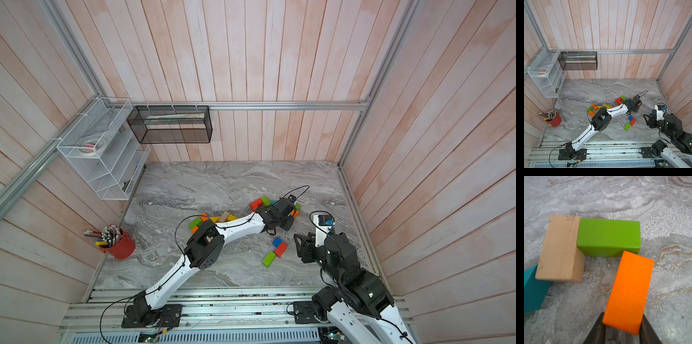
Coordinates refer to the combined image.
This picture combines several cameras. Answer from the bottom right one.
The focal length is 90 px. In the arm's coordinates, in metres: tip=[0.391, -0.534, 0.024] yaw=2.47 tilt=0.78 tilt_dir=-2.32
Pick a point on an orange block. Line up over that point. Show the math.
Orange block: pixel (629, 292)
Going straight down, the gripper lands at: (621, 315)
Gap right in the picture ~ 0.004 m
Gap up in the picture ~ 0.020 m
Picture right, in the arm's axes = (cos(yaw), sin(yaw)) = (cos(2.47), sin(2.47)) = (-0.783, 0.622)
Picture up, in the arm's axes = (-sin(yaw), cos(yaw)) = (-0.622, -0.783)
Move = gap right * picture right + gap up * picture up = 0.004 * (-0.783, 0.622) + 0.020 * (-0.622, -0.783) = (-0.016, -0.013) m
New position = tip + move = (0.391, -0.534) + (-0.016, -0.013) = (0.375, -0.547) m
Distance to move = sqrt((-0.016)**2 + (-0.013)**2) = 0.021 m
Lined up before the move (within 0.02 m)? 0.021 >= 0.02, so no
